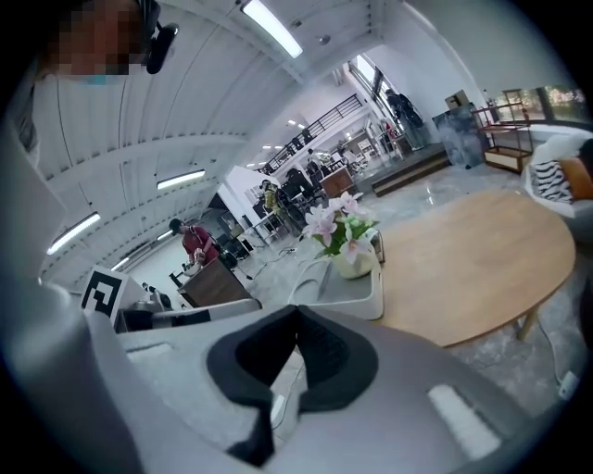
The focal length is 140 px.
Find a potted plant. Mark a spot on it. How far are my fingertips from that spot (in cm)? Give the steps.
Where the fingertips would meet: pixel (289, 302), depth: about 10.7 cm
Potted plant: pixel (343, 228), depth: about 30.4 cm
Forward = object depth - fingertip depth = 30.4 - 10.7 = 19.7 cm
Right of the fingertips: about 10.9 cm
Down from the fingertips: about -7.2 cm
Total distance = sqrt(forward^2 + right^2 + down^2) = sqrt(19.7^2 + 10.9^2 + (-7.2)^2) = 23.6 cm
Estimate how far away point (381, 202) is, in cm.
203.3
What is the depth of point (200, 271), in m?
1.197
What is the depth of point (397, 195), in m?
1.846
